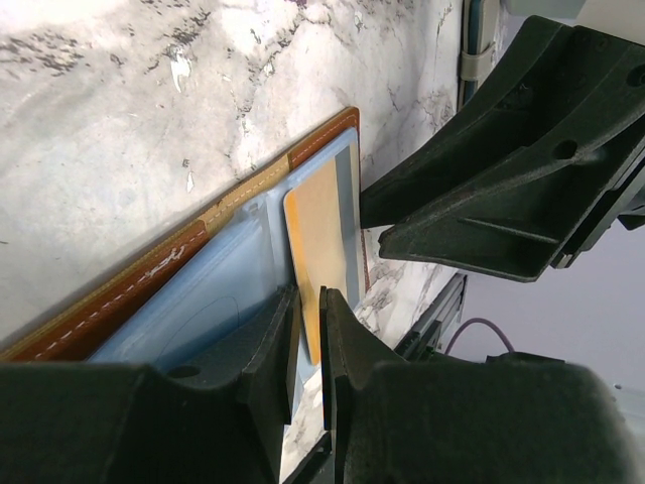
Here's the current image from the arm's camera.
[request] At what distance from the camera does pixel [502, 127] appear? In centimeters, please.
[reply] 18.6 cm.
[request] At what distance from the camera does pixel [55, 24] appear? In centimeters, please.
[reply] 6.7 cm.
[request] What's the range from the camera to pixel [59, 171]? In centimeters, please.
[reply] 7.2 cm.
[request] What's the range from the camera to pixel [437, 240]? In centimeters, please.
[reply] 17.4 cm.
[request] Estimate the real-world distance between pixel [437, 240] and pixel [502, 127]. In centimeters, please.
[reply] 6.5 cm.
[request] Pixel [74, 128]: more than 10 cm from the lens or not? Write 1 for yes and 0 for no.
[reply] 0
